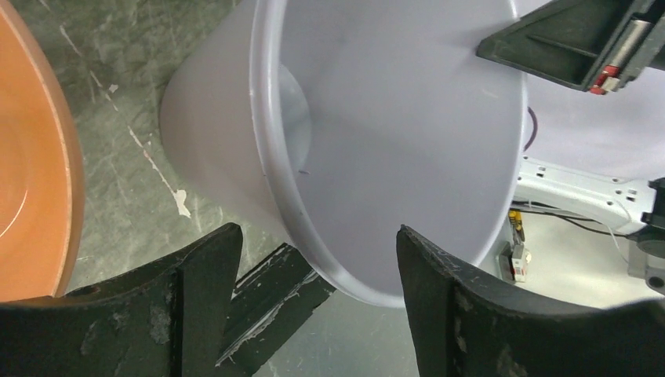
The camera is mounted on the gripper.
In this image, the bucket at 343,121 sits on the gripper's right.
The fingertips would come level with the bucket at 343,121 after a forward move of 21 cm.
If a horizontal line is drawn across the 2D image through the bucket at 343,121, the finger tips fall below it.
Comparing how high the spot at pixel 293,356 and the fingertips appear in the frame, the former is lower.
